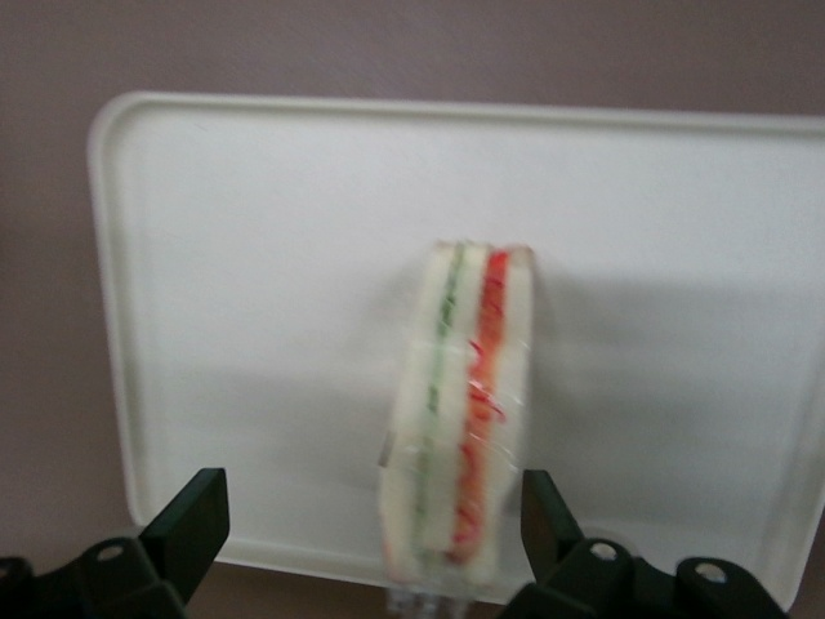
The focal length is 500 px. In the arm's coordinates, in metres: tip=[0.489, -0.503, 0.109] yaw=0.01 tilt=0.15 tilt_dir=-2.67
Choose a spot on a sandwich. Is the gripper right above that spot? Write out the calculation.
Sandwich: at (462, 413)
Going straight down, the gripper lands at: (391, 442)
Error right in the picture ≈ 0.025 m
Error up in the picture ≈ 0.010 m
Picture right, in the arm's axes = (cos(yaw), sin(yaw)) = (cos(0.01), sin(0.01)) = (1.000, 0.010)
Picture up, in the arm's axes = (-sin(yaw), cos(yaw)) = (-0.010, 1.000)
Move = error right · picture right + error up · picture up = 0.025 · (1.000, 0.010) + 0.010 · (-0.010, 1.000) = (0.025, 0.010) m
Goal = tip + move = (0.489, -0.503) + (0.025, 0.010) = (0.514, -0.493) m
Distance to move = √(0.025² + 0.010²) = 0.027 m
Lined up (within 0.02 m)? 0.027 ≥ 0.02, so no
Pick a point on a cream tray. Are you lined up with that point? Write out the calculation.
Cream tray: at (258, 258)
Going straight down, the gripper lands at: (391, 442)
Error right in the picture ≈ -0.084 m
Error up in the picture ≈ 0.058 m
Picture right, in the arm's axes = (cos(yaw), sin(yaw)) = (cos(0.01), sin(0.01)) = (1.000, 0.010)
Picture up, in the arm's axes = (-sin(yaw), cos(yaw)) = (-0.010, 1.000)
Move = error right · picture right + error up · picture up = -0.084 · (1.000, 0.010) + 0.058 · (-0.010, 1.000) = (-0.085, 0.057) m
Goal = tip + move = (0.489, -0.503) + (-0.085, 0.057) = (0.404, -0.446) m
Distance to move = √((-0.085)² + 0.057²) = 0.102 m
Lined up (within 0.02 m)? 0.102 ≥ 0.02, so no
